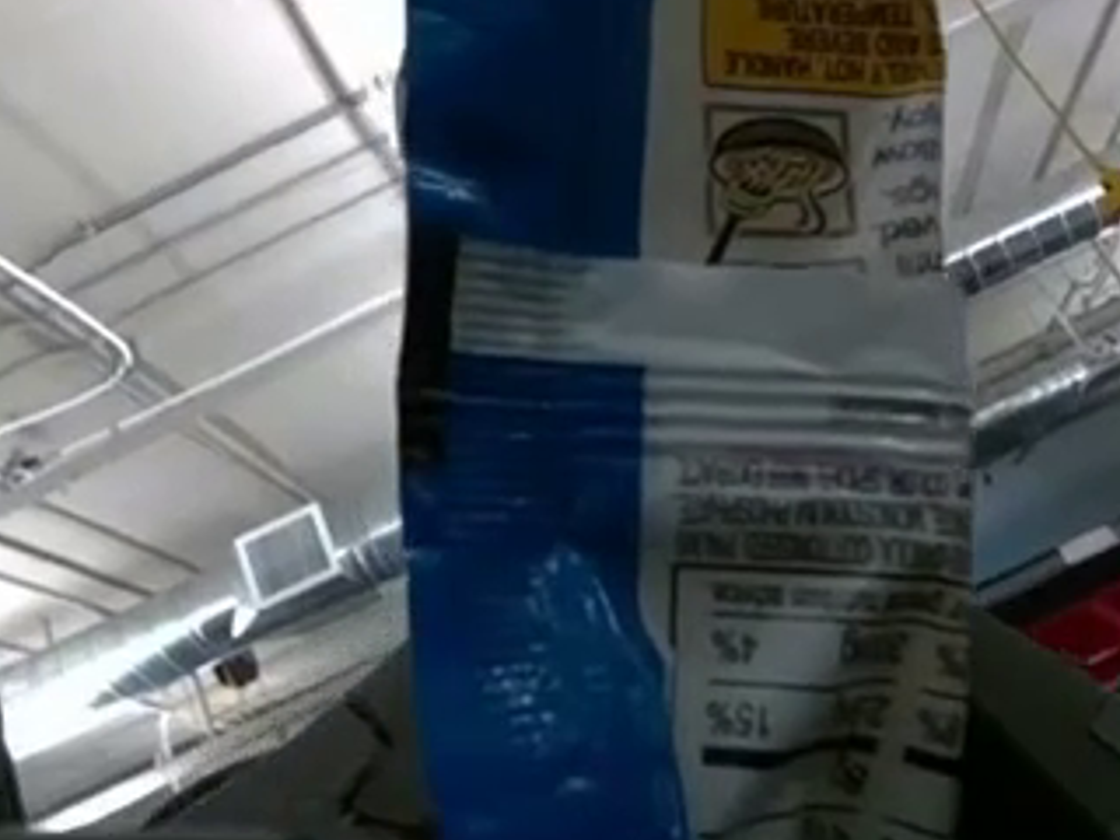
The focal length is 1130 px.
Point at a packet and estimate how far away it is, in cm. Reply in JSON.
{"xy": [684, 351], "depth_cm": 7.0}
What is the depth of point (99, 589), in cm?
398.6
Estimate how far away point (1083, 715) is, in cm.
7.0
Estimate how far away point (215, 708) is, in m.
4.414
